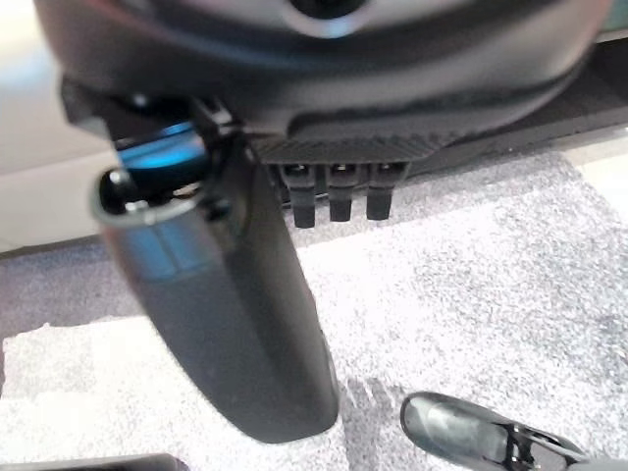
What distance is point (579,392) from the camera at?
roughly 0.352 metres
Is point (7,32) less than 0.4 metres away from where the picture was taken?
yep
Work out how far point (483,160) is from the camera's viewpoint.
roughly 0.519 metres
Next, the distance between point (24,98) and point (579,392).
roughly 0.684 metres
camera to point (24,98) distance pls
roughly 0.281 metres
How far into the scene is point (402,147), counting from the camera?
roughly 0.075 metres
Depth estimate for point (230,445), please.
roughly 0.366 metres
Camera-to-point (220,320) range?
roughly 0.066 metres
